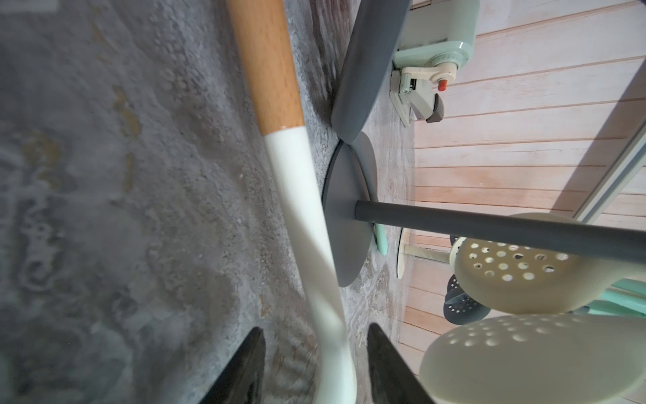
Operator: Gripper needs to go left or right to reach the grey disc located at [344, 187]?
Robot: Right
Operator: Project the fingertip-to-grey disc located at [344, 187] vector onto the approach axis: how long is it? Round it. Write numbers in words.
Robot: Eleven centimetres
